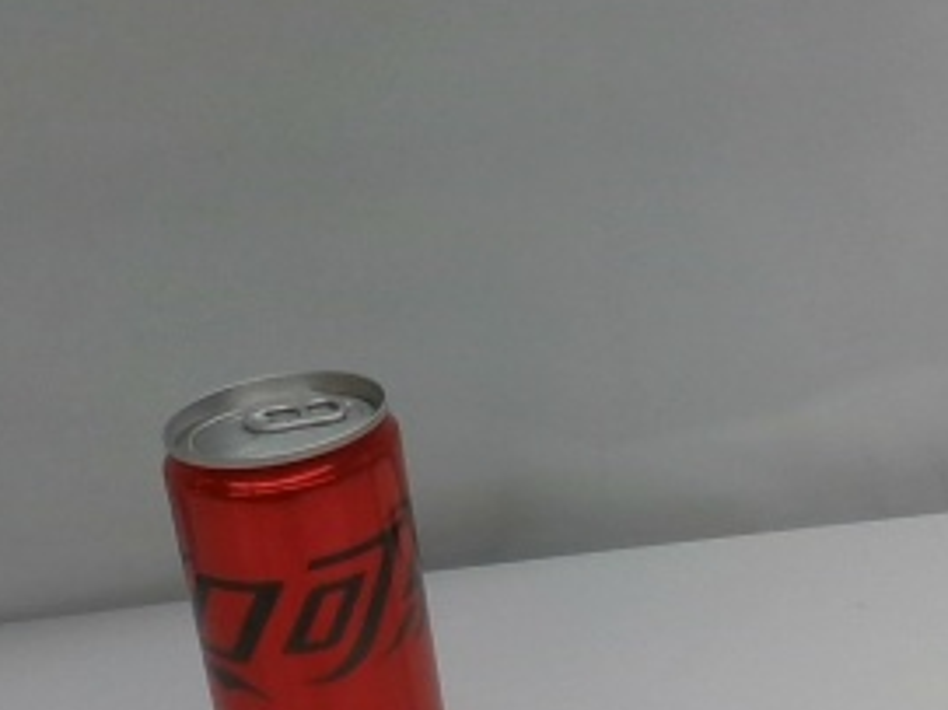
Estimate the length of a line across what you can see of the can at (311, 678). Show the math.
Actual span ≈ 5.4 cm
Edge pixels: (212, 695), (436, 658)
Apparent span = sqrt((436 - 212)^2 + (695 - 658)^2) = 227 px
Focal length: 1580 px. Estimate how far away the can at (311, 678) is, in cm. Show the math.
Depth = focal length * actual span / apparent span = 1580 * 5.4 / 227 = 37.6 cm
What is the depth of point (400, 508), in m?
0.368
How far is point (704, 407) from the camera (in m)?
0.620
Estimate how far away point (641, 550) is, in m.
0.602
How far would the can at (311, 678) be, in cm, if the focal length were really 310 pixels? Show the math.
Depth = focal length * actual span / apparent span = 310 * 5.4 / 227 = 7.4 cm
